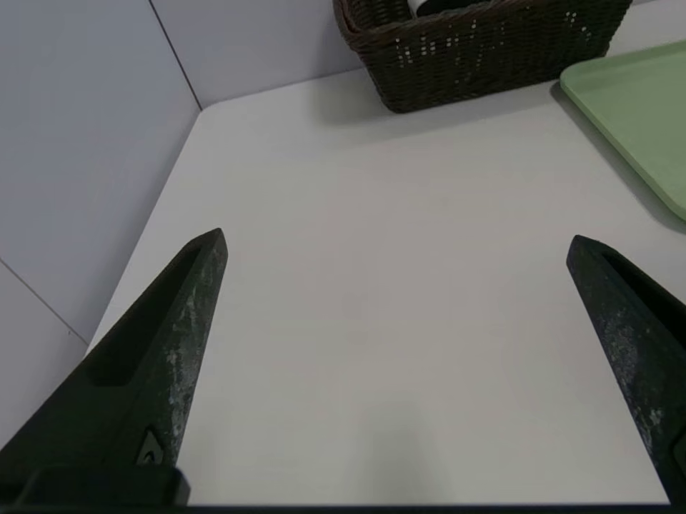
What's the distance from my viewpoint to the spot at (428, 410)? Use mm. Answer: 244 mm.
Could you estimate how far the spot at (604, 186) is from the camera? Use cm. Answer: Estimated at 33.5 cm.
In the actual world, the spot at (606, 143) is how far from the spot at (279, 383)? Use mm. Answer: Roughly 323 mm in a straight line.
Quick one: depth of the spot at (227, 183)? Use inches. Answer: About 18.9 in.
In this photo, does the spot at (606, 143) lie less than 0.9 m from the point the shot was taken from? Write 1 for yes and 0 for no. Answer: 1
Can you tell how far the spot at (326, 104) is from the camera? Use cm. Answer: 56.4 cm from the camera.
